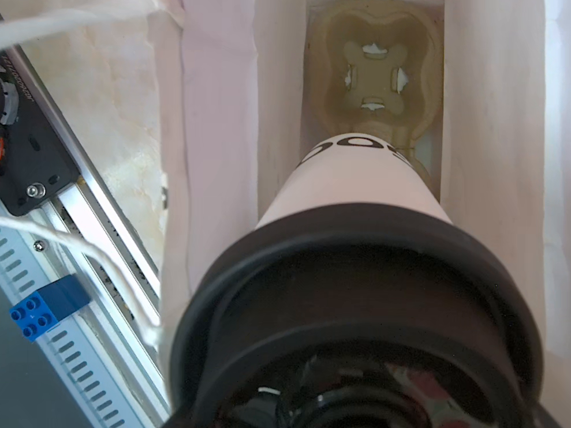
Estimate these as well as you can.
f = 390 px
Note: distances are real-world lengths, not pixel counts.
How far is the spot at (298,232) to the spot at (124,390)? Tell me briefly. It comes to 415 mm.
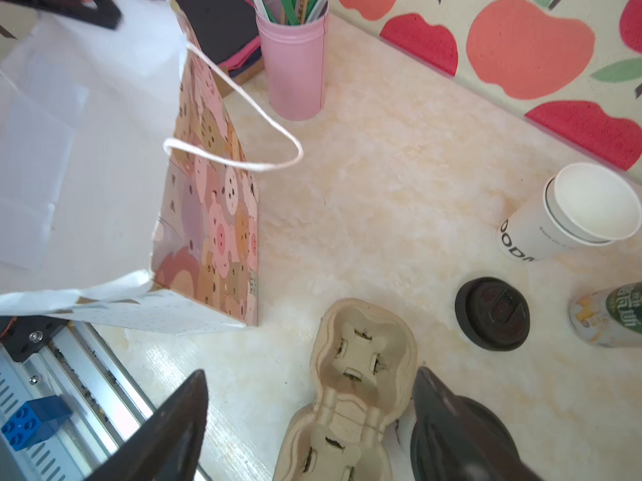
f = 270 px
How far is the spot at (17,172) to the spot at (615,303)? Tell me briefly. It comes to 580 mm.
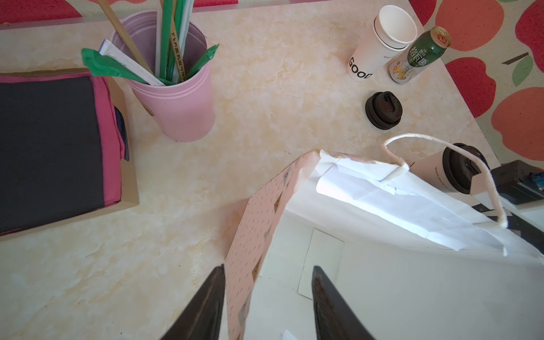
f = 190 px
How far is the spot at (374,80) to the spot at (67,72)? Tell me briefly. It comes to 634 mm.
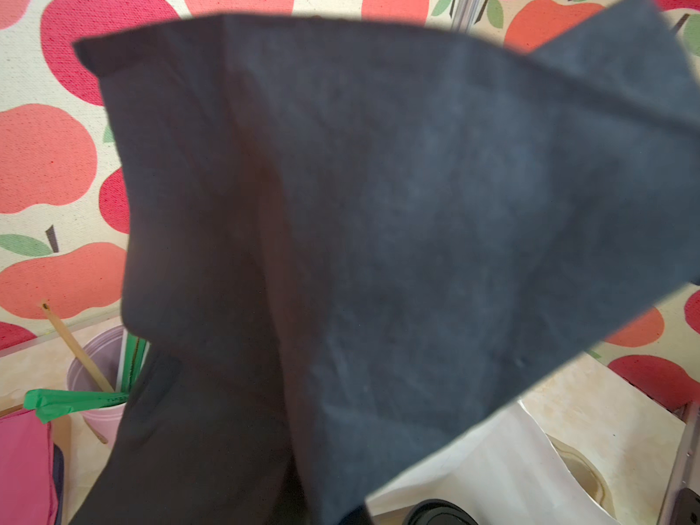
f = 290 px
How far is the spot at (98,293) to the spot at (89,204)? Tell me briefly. It comes to 166 mm.
